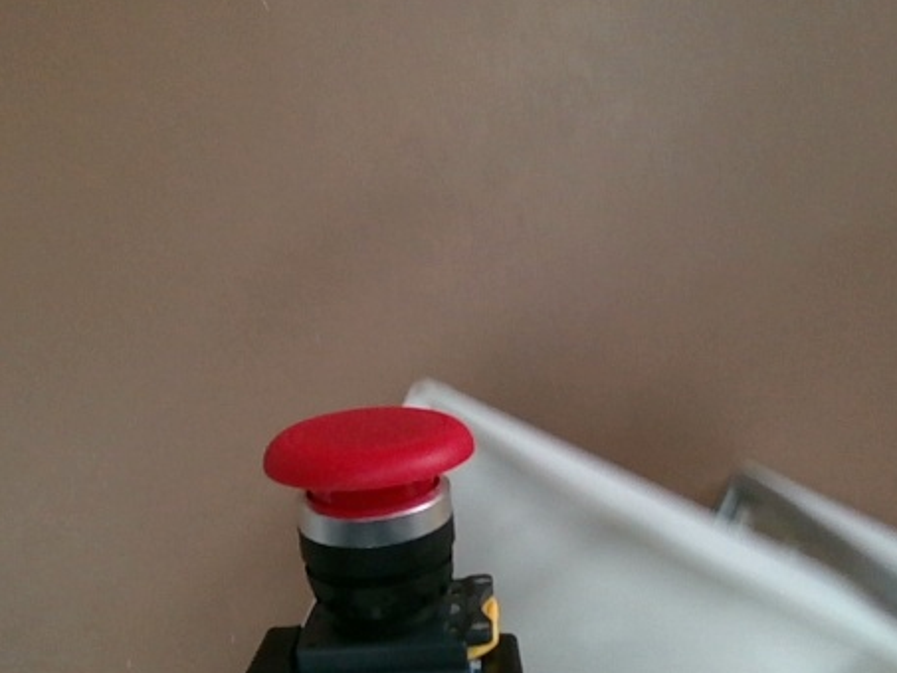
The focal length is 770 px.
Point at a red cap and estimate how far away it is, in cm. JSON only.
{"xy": [369, 452], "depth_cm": 13.8}
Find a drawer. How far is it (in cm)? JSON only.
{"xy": [699, 658], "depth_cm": 28.1}
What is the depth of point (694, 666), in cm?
28.1
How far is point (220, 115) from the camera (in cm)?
38.5
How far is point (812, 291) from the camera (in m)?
0.379
